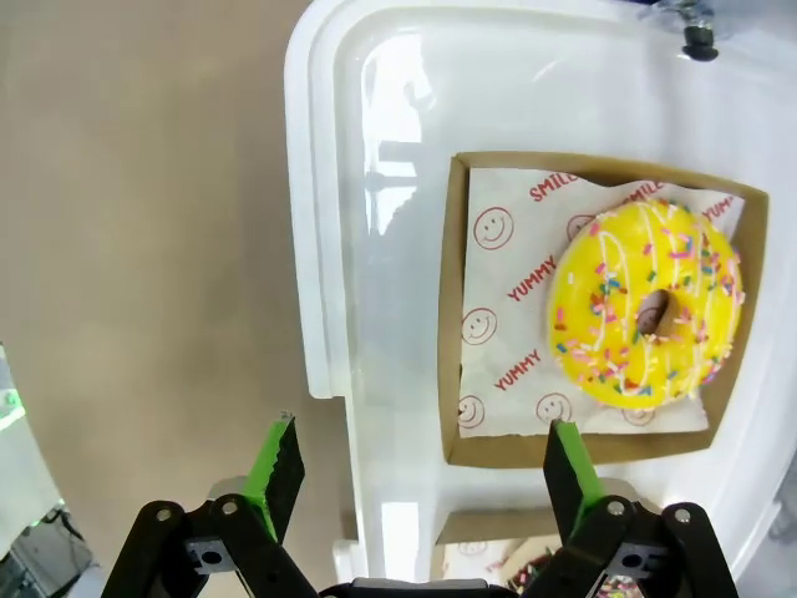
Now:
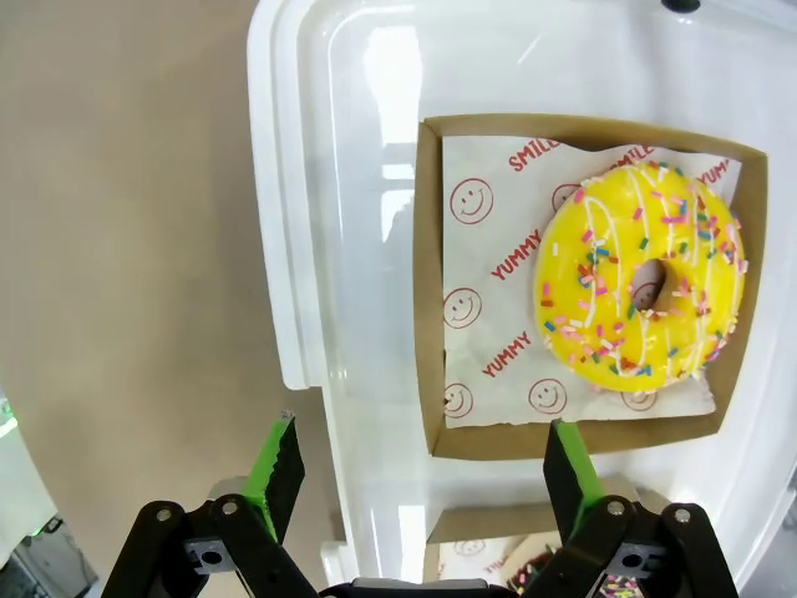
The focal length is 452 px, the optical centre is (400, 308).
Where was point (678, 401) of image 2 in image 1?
[674, 418]
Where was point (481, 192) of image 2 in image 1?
[502, 220]
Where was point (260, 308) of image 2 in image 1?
[285, 318]
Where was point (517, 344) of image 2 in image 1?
[528, 361]
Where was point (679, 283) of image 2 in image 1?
[680, 311]
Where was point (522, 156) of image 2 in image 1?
[542, 188]
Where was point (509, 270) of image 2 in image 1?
[524, 293]
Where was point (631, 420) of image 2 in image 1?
[630, 434]
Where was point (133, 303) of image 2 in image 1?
[157, 308]
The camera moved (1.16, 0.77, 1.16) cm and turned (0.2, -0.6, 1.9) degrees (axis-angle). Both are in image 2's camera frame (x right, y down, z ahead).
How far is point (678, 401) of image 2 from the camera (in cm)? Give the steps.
Same point in image 1: (674, 418)
Lens distortion: too large to triangulate
Depth by eye ≈ 17.5 cm
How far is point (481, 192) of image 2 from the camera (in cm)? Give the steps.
Same point in image 1: (502, 220)
Lens distortion: small
Corrected for the turn = (502, 220) rotated by (-0.2, 0.6, -1.9) degrees = (504, 218)
Shift in y = 218 - 192 = 26 px
Pixels from centre = 218 - 308 = -90 px
Depth = (focal length × move down - pixels from centre × move ahead) / shift = (452 × 0.77 - (-90) × 1.16) / 26 = (348.04 - (-104.4)) / 26 = 452.44 / 26 = 17.4 cm
